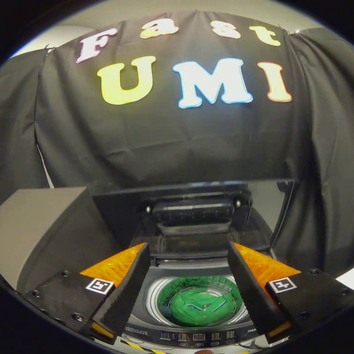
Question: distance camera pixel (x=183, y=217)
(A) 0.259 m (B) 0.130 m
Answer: A

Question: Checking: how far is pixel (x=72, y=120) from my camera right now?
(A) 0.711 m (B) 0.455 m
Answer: A

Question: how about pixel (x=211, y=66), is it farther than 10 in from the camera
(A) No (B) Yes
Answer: B

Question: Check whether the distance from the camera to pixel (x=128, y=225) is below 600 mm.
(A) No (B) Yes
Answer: B

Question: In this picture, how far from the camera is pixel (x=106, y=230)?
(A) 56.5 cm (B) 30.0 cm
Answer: B

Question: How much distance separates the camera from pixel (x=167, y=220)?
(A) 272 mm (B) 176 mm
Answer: A

